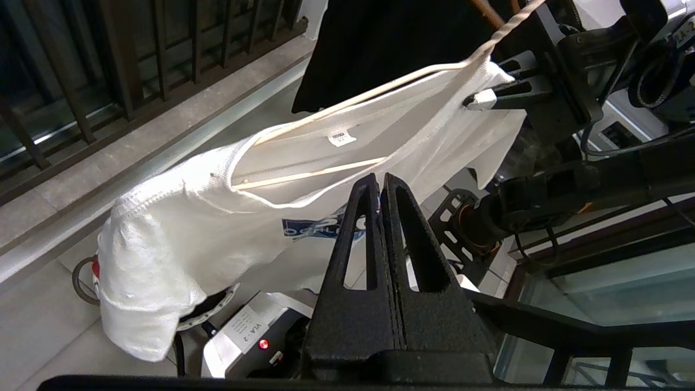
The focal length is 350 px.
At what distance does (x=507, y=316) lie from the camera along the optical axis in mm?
336

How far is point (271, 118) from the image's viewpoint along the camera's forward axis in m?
1.439

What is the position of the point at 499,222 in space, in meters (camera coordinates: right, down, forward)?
(0.259, 0.038, 0.604)

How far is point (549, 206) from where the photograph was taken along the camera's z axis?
0.501 m

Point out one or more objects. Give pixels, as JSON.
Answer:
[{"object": "cloth", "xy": [179, 217]}]

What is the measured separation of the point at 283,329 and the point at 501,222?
69.2 cm

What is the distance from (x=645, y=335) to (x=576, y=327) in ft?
0.167

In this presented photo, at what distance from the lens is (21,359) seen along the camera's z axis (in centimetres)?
93.4

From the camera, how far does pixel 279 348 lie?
0.986 meters

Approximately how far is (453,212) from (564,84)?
1.293ft

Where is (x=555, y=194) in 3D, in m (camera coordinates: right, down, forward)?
(0.288, -0.009, 0.489)

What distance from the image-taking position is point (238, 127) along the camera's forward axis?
136.9 cm

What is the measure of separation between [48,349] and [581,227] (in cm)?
192.8

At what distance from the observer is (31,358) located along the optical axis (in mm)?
941

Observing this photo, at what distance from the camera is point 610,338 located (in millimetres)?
266
